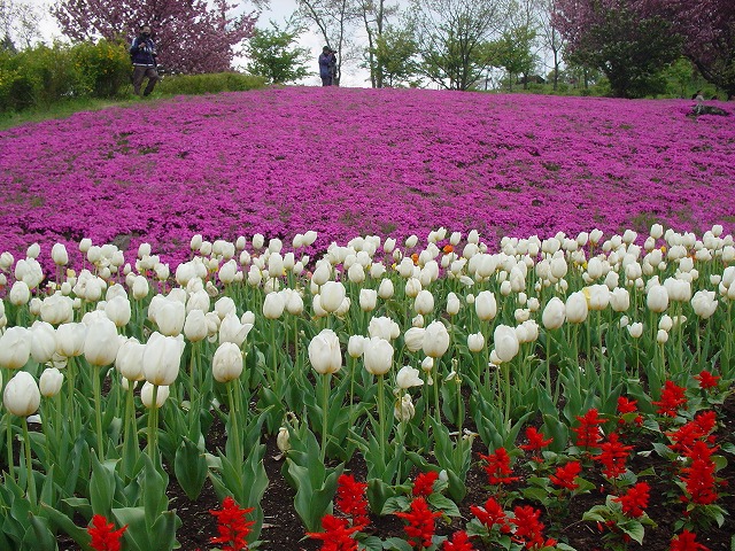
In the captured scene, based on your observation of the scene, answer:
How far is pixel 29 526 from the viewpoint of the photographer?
2.07m

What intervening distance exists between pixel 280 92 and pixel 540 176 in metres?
10.0

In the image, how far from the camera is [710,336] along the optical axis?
4398 mm

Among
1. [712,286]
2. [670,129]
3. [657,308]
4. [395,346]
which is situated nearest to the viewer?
[657,308]

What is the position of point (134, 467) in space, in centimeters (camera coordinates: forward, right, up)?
(239, -84, -69)

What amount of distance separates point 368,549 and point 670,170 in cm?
1375

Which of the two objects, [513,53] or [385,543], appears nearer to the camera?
[385,543]

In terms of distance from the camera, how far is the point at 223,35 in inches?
1135

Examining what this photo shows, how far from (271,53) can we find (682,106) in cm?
1832

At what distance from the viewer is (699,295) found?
11.4ft

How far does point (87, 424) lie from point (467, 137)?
13.7m

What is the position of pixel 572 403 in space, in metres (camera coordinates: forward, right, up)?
(3.12, 0.97, -0.60)

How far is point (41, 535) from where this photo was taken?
6.58 feet

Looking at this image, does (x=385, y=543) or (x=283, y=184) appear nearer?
(x=385, y=543)

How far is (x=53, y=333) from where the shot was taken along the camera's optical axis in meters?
2.32

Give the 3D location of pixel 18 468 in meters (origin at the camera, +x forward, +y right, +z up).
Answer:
(2.44, -1.29, -0.71)

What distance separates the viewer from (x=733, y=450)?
2.92 meters

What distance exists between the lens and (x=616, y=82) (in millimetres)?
26578

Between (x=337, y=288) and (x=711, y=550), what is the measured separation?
1.76 meters

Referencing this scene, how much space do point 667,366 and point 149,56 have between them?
1865 centimetres

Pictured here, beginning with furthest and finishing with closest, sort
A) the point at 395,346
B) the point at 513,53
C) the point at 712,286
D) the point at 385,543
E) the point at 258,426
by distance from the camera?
the point at 513,53 → the point at 712,286 → the point at 395,346 → the point at 258,426 → the point at 385,543

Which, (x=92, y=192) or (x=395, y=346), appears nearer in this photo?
(x=395, y=346)

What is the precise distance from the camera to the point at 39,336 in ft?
7.39
